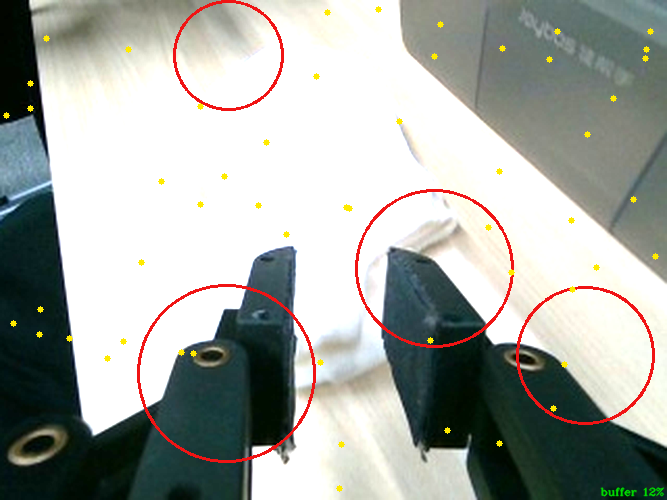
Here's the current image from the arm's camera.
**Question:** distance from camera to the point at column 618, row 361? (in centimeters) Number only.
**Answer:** 14

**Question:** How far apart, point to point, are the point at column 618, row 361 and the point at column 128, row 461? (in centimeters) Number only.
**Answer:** 14

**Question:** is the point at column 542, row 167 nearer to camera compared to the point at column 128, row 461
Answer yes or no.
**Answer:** No.

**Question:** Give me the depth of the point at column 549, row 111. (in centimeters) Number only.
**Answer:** 16

